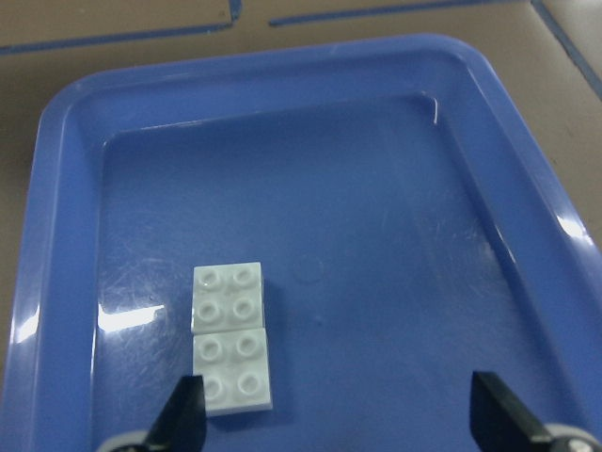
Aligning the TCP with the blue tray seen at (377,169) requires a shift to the right.
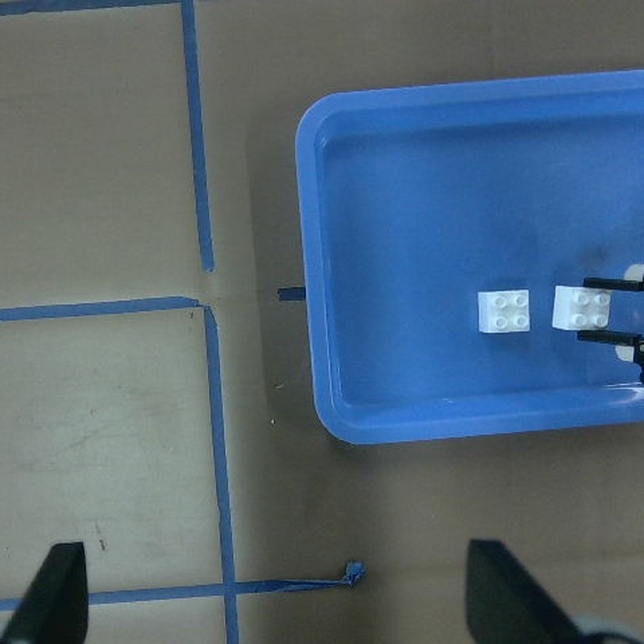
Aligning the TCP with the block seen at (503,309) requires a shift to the right.
